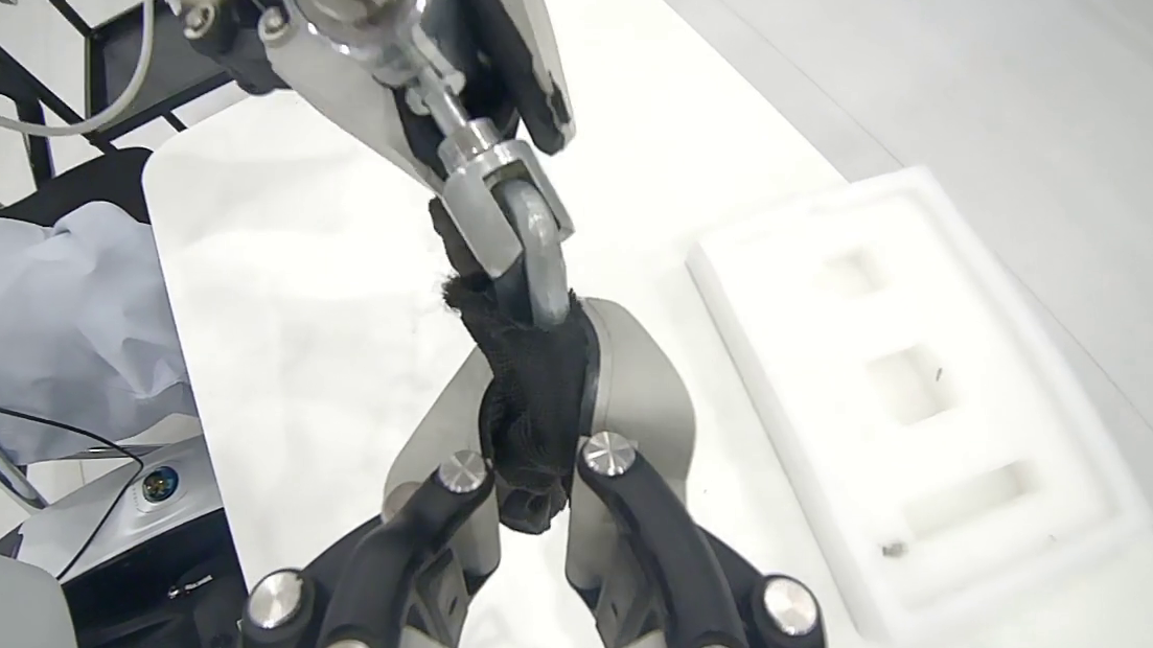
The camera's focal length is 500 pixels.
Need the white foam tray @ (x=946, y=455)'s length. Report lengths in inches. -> 12.1 inches
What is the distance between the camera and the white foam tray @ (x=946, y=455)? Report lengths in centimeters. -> 32.7 centimeters
